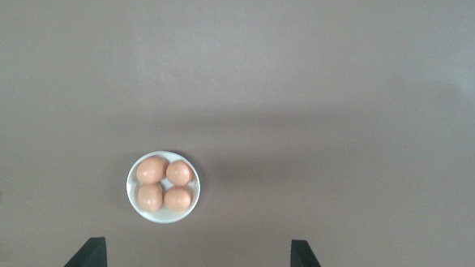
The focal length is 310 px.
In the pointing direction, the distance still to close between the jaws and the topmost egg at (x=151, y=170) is 13.2 inches.
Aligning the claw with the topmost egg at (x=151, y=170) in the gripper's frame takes 3.9 inches left and 1.6 inches down.
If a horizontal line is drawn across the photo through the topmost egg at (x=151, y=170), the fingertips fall below it.
